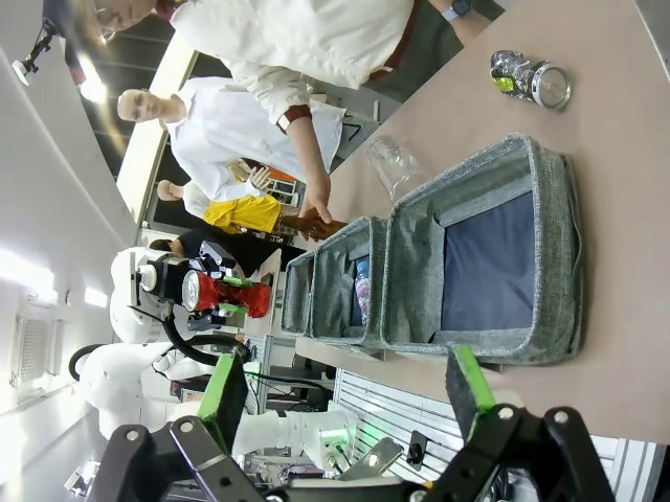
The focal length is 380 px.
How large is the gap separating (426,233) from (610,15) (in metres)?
0.426

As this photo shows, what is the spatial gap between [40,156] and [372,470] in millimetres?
3012

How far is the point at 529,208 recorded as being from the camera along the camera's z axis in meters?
0.406

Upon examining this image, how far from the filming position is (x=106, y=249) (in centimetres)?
405.0

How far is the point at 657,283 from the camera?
0.243 meters

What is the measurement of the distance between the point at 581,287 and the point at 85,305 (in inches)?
171.23

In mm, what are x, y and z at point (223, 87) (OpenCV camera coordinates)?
(-446, -682, 1362)

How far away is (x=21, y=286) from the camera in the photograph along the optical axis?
2098 mm

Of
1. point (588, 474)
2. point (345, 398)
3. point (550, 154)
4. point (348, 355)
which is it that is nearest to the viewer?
point (588, 474)

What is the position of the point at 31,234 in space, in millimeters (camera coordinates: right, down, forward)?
(-2311, -181, 2228)

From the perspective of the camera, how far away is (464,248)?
520mm

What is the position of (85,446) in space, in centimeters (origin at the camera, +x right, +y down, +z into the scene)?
(-284.5, 213.3, 326.9)

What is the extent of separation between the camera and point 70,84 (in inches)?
94.57

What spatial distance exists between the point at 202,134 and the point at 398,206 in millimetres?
1153

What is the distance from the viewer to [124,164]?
14.147 feet

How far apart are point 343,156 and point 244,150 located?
1.371 ft

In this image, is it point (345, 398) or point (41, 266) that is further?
point (41, 266)

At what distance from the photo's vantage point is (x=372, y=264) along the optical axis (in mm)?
613

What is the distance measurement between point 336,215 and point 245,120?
649 mm

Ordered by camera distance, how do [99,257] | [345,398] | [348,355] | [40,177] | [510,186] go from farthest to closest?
[99,257]
[40,177]
[345,398]
[348,355]
[510,186]

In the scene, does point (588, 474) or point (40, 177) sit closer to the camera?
point (588, 474)

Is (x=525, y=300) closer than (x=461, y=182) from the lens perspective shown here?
Yes

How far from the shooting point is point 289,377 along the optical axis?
2.403 metres
